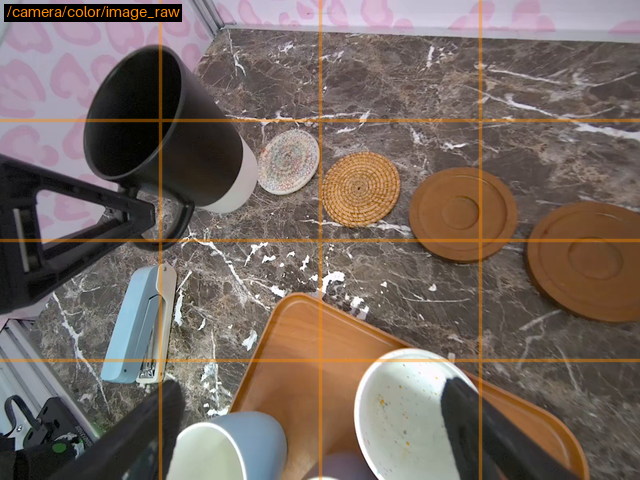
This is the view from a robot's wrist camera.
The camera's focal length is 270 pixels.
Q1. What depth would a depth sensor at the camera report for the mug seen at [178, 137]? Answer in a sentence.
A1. In camera coordinates, the mug seen at [178, 137] has a depth of 16.1 centimeters.

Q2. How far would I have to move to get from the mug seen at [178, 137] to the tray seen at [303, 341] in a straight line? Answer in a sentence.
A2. As the crow flies, the mug seen at [178, 137] to the tray seen at [303, 341] is 24.5 centimeters.

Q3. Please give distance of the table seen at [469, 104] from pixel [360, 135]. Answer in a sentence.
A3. The table seen at [469, 104] and pixel [360, 135] sit about 14.5 centimeters from each other.

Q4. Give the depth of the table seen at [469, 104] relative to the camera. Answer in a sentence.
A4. The distance from the camera to the table seen at [469, 104] is 36.5 centimeters.

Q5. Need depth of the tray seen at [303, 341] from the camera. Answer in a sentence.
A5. The tray seen at [303, 341] has a depth from the camera of 32.2 centimeters.

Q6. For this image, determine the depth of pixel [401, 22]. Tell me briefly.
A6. Pixel [401, 22] sits 46.3 centimeters from the camera.

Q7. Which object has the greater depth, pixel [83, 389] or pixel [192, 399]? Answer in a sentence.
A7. Of the pair pixel [83, 389] and pixel [192, 399], the one farther out is pixel [83, 389].

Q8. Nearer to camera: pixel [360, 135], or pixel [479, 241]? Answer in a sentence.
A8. The nearer to the camera, of pixel [360, 135] and pixel [479, 241], is pixel [479, 241].

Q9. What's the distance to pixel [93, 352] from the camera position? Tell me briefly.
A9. The distance from the camera to pixel [93, 352] is 41.2 centimeters.

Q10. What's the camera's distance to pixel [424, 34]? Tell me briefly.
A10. The camera's distance to pixel [424, 34] comes out to 43.1 centimeters.

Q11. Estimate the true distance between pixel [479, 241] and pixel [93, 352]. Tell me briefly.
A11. The distance separating pixel [479, 241] and pixel [93, 352] is roughly 56.7 centimeters.

